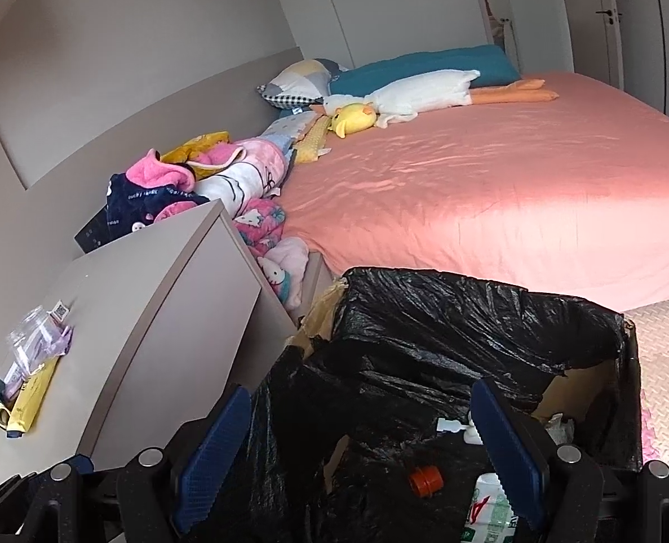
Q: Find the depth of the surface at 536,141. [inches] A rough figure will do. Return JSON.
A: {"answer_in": 37}
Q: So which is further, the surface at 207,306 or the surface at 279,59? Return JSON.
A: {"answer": "surface at 279,59"}
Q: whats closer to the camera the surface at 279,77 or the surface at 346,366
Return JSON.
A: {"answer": "surface at 346,366"}
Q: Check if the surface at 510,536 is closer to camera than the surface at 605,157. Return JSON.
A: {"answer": true}
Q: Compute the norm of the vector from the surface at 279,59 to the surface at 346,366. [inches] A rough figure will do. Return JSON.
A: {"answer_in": 91}
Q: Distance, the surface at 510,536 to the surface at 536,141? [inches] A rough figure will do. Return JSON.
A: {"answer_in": 43}
